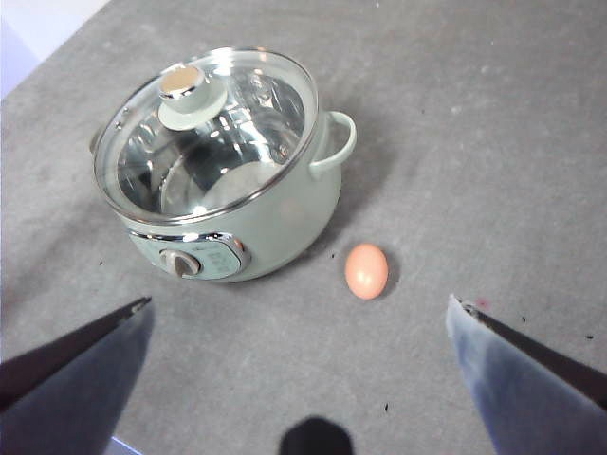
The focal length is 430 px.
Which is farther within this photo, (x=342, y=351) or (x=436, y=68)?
(x=436, y=68)

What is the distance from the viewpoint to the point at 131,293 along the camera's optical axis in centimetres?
50.7

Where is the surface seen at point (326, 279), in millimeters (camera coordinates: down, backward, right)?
(57, -460, 17)

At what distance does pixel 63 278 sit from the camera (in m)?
0.543

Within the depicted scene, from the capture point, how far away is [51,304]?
524 millimetres

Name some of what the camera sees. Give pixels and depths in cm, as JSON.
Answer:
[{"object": "pot", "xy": [285, 218], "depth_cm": 40.7}, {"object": "egg", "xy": [367, 271], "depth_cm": 41.4}]

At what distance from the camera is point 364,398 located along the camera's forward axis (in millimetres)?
386

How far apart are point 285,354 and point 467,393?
16.9cm

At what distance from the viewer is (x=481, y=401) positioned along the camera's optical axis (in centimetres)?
11.5

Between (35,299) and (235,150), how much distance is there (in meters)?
0.310

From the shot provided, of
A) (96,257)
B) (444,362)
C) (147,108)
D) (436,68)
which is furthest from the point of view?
(436,68)

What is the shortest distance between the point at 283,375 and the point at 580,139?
1.354 feet

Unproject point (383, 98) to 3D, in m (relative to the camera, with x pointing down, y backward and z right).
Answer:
(-0.177, -0.589, 0.100)

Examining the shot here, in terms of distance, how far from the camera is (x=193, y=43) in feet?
2.565

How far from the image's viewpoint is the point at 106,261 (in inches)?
21.34

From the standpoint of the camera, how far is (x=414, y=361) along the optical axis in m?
0.394

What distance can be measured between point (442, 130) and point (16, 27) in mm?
889

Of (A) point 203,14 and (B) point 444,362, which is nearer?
(B) point 444,362
